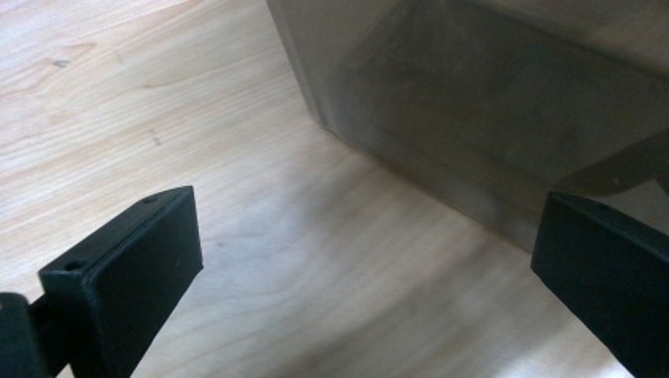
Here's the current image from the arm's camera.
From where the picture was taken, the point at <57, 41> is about 21 cm away.
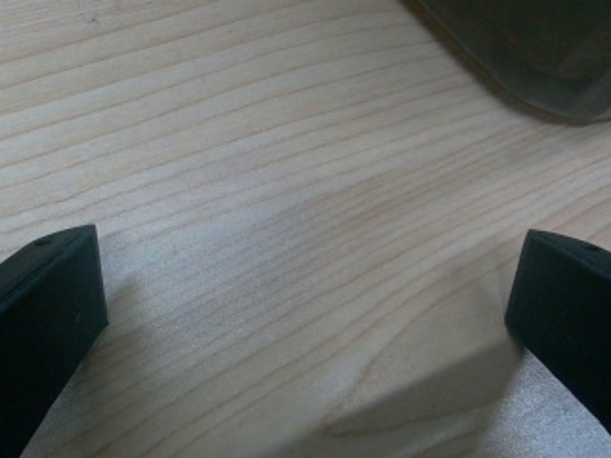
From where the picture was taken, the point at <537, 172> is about 12 cm away.
